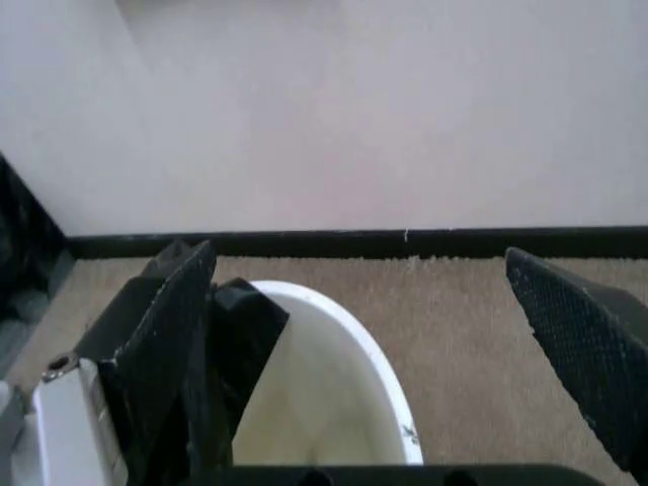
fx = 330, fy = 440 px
The range from the camera to the spot at pixel (439, 79) is forty-three centimetres.
The camera sees the garbage bag at (243, 324) at a depth of twenty-nine centimetres.
From where the picture was taken, the spot at pixel (362, 66) is about forty-four centimetres away.
The camera is separated from the spot at pixel (510, 360) by fifty centimetres.
The photo places the spot at pixel (363, 295) at a depth of sixty-one centimetres.
In camera coordinates, the spot at pixel (75, 55) has a depth of fifty centimetres.
distance from the spot at pixel (75, 55) to the spot at pixel (362, 66) is roughly forty-four centimetres
